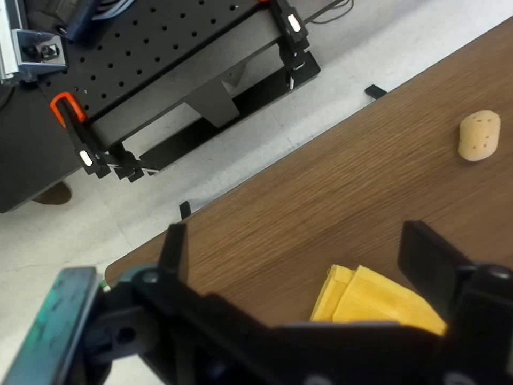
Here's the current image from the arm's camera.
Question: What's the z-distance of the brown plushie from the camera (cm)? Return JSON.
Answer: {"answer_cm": 44.9}

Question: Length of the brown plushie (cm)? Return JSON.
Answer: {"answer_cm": 5.8}

